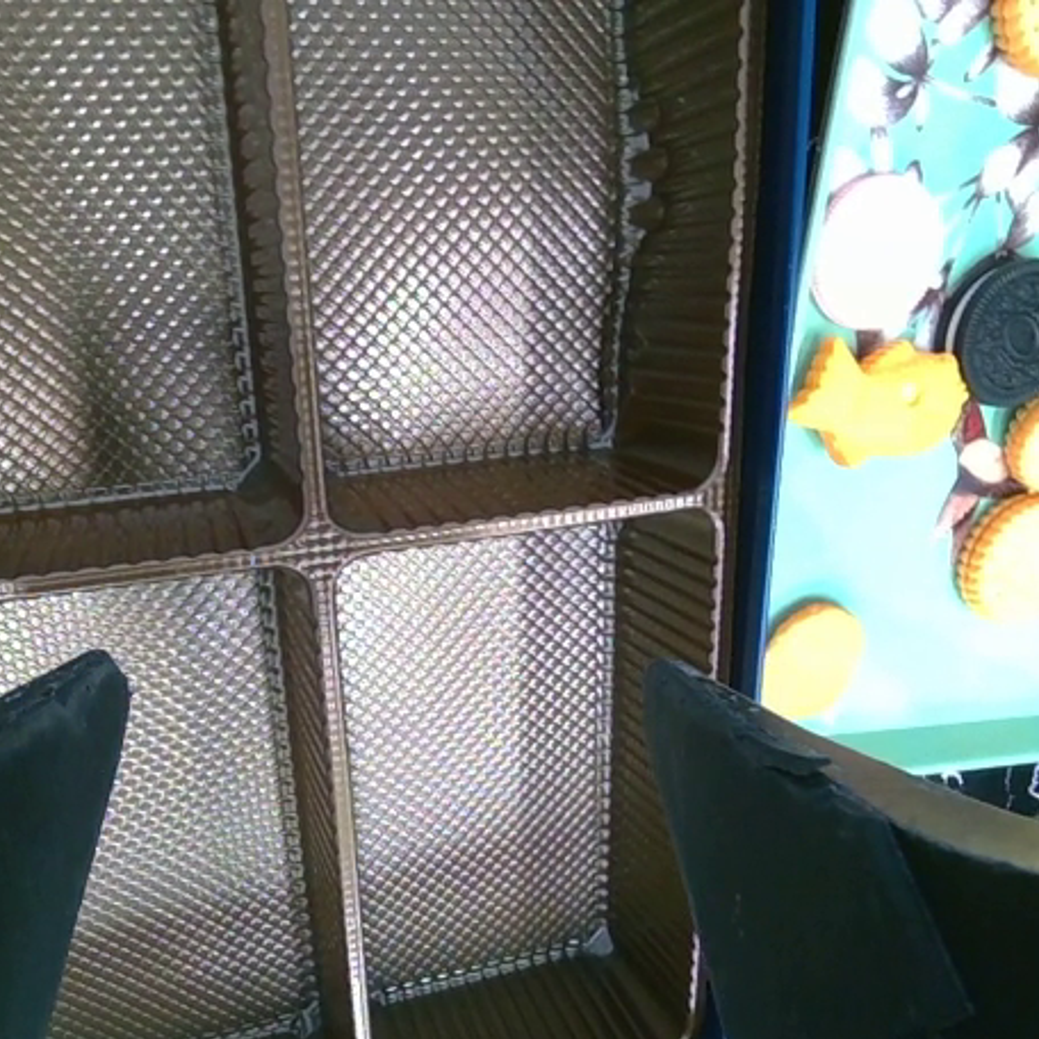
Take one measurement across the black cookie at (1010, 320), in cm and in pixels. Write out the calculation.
True size ≈ 4.4 cm
Edges: (994, 403), (1022, 260)
Apparent size = sqrt((1022 - 994)^2 + (403 - 260)^2) = 146 px
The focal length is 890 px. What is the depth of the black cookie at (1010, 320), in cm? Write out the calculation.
Distance from the camera = focal length * true size / apparent size = 890 * 4.4 / 146 = 26.8 cm
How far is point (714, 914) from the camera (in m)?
0.119
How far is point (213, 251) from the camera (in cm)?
21.2
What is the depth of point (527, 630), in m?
0.263
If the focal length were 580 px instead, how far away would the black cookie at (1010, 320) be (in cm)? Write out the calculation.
Distance from the camera = focal length * true size / apparent size = 580 * 4.4 / 146 = 17.5 cm
